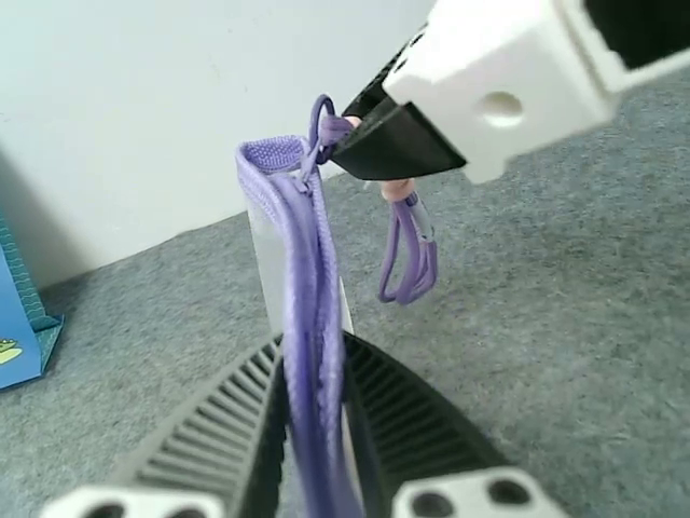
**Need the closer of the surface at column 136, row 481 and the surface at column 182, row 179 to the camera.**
surface at column 136, row 481

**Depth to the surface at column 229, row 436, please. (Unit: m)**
0.093

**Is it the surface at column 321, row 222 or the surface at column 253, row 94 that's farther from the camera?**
surface at column 253, row 94

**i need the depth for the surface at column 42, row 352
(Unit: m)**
0.443

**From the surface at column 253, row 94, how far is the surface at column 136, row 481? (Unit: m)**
0.469

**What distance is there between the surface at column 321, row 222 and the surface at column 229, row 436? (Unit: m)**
0.063

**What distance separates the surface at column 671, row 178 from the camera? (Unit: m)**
0.417

